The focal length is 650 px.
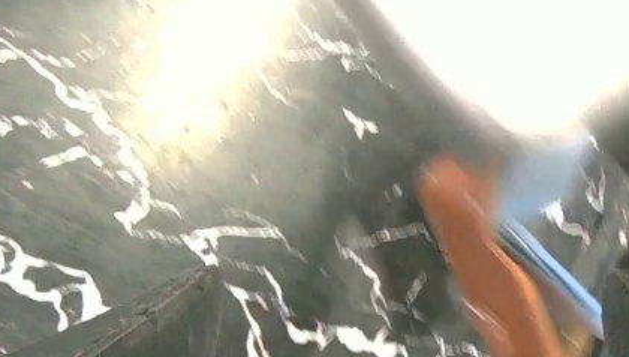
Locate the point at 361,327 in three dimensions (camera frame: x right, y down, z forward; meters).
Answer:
(0.023, 0.071, 0.304)

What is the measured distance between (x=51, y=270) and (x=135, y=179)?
0.052 m

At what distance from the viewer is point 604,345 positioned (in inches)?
12.62

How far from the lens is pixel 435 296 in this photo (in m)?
0.308

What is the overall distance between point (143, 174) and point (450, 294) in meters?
0.151

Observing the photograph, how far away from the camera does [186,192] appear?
0.298 meters

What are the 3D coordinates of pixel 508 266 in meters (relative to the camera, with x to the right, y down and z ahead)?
(0.059, 0.027, 0.191)

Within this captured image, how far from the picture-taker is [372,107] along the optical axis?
1.004ft

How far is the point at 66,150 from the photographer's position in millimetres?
294

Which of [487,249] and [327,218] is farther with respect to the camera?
[327,218]

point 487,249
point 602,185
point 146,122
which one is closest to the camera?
point 487,249

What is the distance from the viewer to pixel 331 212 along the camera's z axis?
30.4 cm

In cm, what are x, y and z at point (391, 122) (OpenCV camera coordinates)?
(3.7, -2.6, 30.7)

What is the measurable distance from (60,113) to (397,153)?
0.147 metres

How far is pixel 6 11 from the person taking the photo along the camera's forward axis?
29.3 centimetres

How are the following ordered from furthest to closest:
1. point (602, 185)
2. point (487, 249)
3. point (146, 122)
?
point (602, 185) → point (146, 122) → point (487, 249)

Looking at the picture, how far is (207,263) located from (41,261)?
0.068m

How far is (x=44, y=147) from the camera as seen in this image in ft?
0.963

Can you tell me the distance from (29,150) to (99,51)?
0.051 m

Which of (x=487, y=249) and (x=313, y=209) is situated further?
(x=313, y=209)

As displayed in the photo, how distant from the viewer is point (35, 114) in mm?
293

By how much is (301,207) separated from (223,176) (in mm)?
37

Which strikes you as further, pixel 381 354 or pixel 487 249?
pixel 381 354
